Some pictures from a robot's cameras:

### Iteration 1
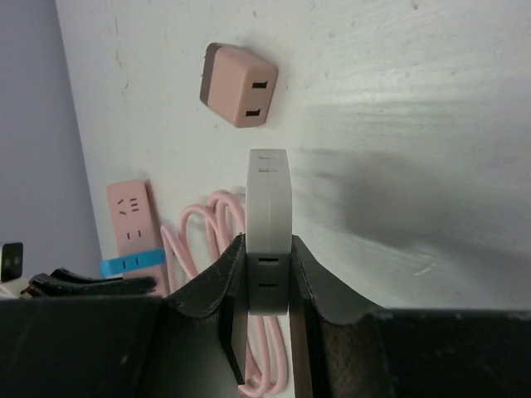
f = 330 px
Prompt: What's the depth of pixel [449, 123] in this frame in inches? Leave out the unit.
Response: 5.2

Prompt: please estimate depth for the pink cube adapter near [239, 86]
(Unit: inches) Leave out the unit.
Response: 7.6

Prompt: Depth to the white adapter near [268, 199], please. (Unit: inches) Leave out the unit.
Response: 4.5


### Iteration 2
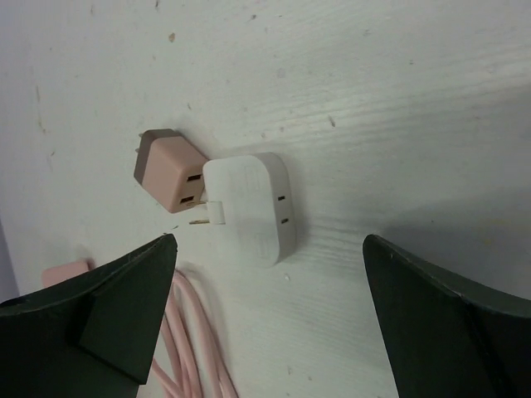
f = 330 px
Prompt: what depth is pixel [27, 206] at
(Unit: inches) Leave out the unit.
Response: 18.8

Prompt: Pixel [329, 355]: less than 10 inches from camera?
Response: yes

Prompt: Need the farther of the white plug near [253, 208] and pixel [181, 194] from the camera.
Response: pixel [181, 194]

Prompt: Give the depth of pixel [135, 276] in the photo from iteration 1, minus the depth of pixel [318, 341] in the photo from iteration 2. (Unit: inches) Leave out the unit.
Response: 7.5

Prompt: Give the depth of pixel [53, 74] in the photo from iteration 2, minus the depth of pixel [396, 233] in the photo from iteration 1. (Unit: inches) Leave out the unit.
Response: 6.9

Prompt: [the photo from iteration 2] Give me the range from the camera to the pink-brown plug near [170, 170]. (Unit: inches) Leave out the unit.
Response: 8.0

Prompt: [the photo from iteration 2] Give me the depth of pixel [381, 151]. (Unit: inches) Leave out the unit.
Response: 5.8

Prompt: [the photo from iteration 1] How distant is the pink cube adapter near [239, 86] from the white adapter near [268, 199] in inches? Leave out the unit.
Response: 4.1

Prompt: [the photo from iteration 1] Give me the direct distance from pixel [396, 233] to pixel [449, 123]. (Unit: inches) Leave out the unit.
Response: 2.2

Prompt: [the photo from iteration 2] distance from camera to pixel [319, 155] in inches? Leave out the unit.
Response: 6.5

